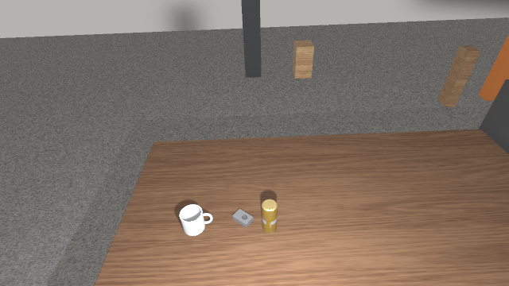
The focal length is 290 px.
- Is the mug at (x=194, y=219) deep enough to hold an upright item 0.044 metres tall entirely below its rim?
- Yes.
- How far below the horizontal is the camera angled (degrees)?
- 38 degrees.
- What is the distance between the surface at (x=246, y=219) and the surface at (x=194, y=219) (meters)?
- 0.201 metres.
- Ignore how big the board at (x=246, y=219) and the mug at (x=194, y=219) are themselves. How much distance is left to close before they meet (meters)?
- 0.075 metres.
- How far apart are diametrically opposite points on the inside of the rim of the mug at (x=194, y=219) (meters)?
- 0.072 metres.
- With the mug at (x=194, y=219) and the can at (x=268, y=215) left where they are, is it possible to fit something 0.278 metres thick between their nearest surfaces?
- No.
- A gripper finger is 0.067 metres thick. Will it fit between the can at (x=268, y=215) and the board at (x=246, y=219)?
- No.
